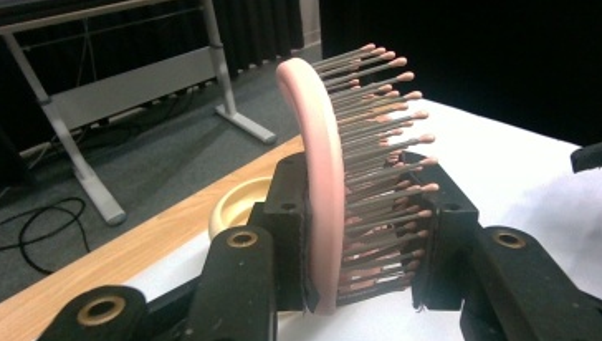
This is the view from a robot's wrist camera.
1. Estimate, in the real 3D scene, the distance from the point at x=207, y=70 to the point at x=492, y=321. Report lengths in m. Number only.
1.888
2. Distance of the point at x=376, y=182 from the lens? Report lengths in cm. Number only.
8.8
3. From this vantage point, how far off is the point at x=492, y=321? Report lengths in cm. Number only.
6.6
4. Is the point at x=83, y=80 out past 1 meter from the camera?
Yes.
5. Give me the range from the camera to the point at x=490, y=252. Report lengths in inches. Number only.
2.6
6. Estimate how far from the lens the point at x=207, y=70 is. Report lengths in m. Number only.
1.810
